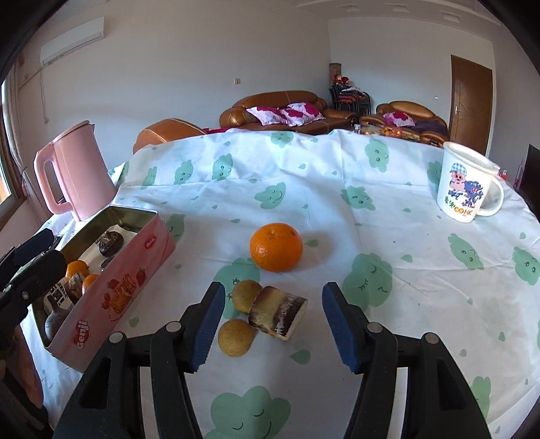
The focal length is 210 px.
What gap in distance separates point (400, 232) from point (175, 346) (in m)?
0.24

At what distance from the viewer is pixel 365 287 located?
6.02 inches

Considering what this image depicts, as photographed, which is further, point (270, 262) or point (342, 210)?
point (342, 210)

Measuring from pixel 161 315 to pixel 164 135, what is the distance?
134.8 centimetres

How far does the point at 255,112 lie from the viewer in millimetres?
2249

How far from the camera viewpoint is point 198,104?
2.14 metres

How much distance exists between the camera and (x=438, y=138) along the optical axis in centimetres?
208.3

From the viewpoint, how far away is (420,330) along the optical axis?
0.393 ft

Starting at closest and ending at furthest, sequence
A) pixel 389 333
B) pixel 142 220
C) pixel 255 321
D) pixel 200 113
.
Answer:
pixel 389 333
pixel 255 321
pixel 142 220
pixel 200 113

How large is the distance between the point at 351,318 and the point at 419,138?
10.122ft

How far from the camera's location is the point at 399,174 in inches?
11.69

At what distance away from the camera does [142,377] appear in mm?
109

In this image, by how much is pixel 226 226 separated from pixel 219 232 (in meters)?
0.01

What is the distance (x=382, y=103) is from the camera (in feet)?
9.71

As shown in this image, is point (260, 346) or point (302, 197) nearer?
point (260, 346)

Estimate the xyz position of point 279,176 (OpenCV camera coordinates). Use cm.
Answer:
(1.1, -9.4, 33.6)

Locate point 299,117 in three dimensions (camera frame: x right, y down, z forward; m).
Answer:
(0.362, -1.558, 2.469)

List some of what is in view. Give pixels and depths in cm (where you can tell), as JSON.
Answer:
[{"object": "cloud-print tablecloth", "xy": [388, 243], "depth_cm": 19.9}, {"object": "pink kettle", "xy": [73, 176]}, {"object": "white cartoon mug", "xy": [467, 182]}, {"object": "pink tin box", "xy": [111, 290], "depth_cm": 14.6}, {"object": "cut brown chunk", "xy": [277, 312], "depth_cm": 12.4}]
